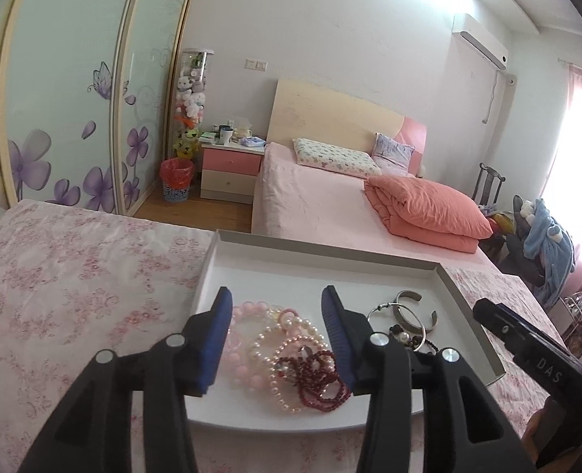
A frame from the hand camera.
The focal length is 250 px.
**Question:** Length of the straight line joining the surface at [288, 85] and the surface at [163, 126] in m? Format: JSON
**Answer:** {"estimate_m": 1.10}

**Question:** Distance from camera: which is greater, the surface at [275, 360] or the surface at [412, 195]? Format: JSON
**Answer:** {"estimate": "surface at [412, 195]"}

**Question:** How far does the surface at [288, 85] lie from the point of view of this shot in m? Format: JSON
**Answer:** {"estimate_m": 1.74}

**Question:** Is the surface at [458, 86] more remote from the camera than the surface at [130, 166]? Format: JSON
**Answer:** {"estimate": true}

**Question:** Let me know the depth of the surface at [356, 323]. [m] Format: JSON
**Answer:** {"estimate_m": 0.09}

